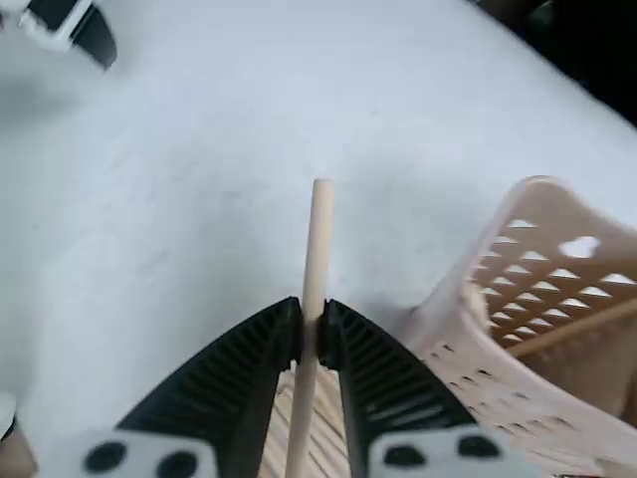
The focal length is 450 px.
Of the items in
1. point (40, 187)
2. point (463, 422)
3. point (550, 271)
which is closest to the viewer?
point (463, 422)

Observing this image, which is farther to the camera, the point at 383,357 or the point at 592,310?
the point at 592,310

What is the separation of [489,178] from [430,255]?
9.1 centimetres

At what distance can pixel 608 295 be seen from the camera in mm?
236

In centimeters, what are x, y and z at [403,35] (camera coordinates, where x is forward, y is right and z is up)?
(43.3, 7.2, 19.6)

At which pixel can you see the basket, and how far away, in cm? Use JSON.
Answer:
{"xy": [537, 329], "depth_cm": 28.1}

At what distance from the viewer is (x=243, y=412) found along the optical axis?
0.286ft

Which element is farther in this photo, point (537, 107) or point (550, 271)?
point (537, 107)

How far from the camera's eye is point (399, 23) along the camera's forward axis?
440mm

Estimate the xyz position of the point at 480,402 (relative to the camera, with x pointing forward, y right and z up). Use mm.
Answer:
(196, 66, -71)

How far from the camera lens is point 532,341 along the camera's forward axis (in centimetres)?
28.9

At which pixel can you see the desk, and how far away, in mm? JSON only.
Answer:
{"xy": [199, 199], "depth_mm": 341}

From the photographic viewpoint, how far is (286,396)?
285 millimetres

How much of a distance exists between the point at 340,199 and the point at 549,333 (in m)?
0.171

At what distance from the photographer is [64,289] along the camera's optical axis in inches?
11.96

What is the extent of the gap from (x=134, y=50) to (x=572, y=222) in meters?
0.376

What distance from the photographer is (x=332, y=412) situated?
0.934 feet

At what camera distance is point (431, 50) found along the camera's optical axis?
42.8 centimetres

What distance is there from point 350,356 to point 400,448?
33 millimetres
